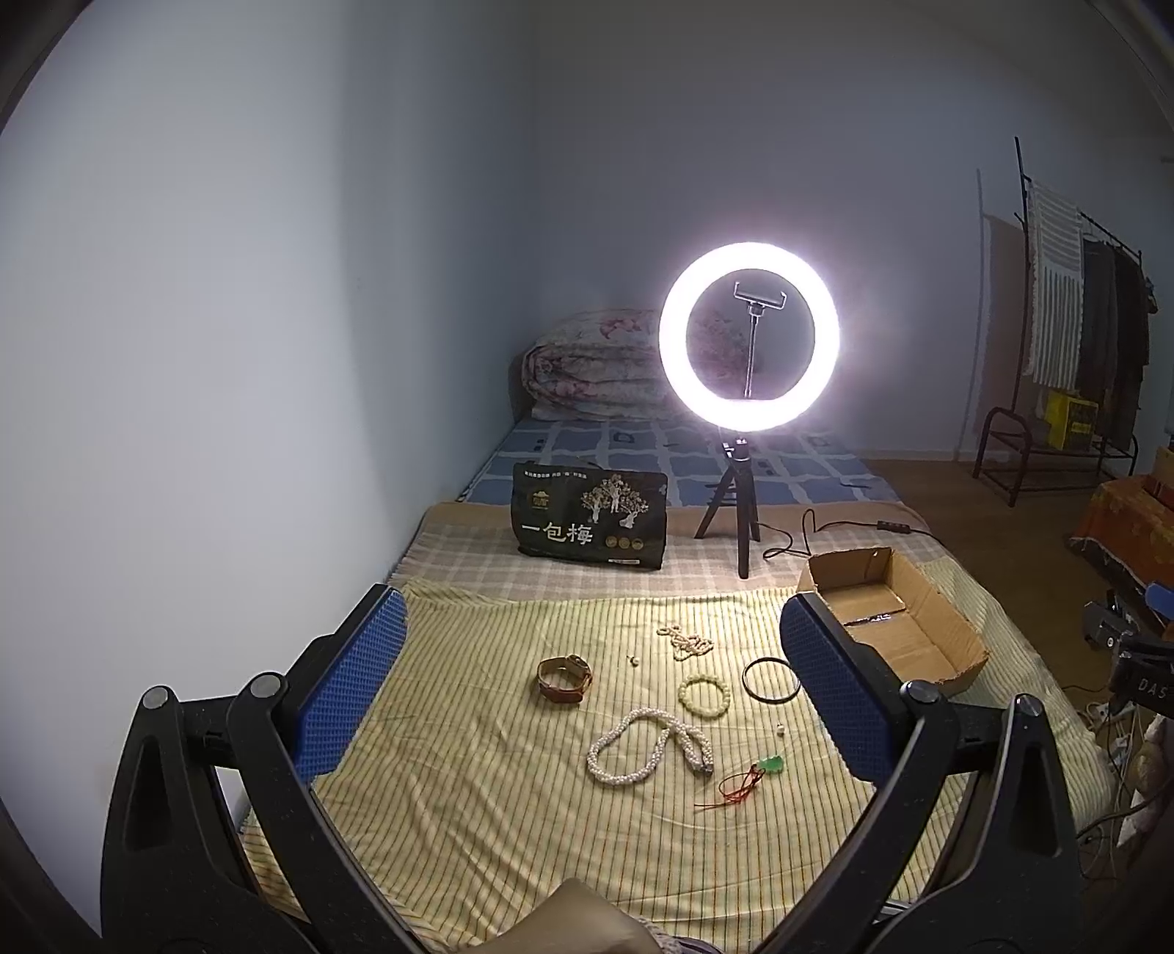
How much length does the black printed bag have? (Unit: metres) 0.234
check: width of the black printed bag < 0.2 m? Yes
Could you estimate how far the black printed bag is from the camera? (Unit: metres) 0.666
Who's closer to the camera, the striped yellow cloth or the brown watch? striped yellow cloth
